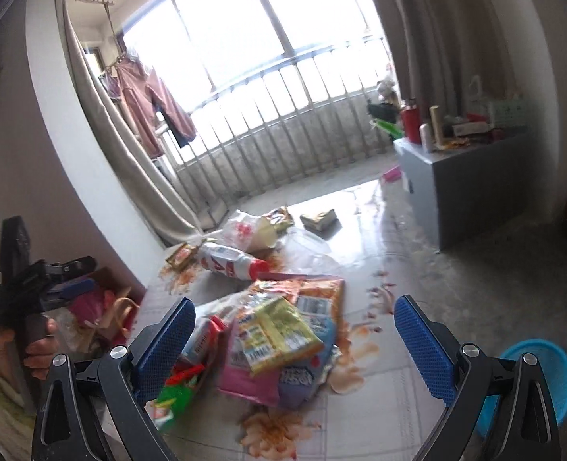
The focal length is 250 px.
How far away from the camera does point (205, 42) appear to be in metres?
1.620

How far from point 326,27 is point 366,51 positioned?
43.1 cm

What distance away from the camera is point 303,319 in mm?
298

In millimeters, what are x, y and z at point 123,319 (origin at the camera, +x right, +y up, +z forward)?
(-764, -413, 917)

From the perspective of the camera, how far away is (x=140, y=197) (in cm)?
123.4

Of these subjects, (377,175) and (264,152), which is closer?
(377,175)

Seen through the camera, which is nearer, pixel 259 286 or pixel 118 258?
pixel 259 286

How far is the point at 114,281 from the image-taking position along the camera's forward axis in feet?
3.524

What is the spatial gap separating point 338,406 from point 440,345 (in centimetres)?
21.1

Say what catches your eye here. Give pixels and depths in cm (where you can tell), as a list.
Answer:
- round blue mesh basket [558,376]
- yellow snack packet [274,338]: 26.9 cm

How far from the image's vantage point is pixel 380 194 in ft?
1.712

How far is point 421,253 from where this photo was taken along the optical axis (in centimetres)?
89.9

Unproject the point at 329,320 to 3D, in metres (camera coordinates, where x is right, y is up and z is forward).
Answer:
(0.058, -0.116, 0.294)

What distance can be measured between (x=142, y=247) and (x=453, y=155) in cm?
147.8

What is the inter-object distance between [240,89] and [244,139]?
0.463 metres

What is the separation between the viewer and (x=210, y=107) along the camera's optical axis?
1883 millimetres

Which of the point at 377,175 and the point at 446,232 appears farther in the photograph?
the point at 377,175

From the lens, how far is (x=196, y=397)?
285 millimetres
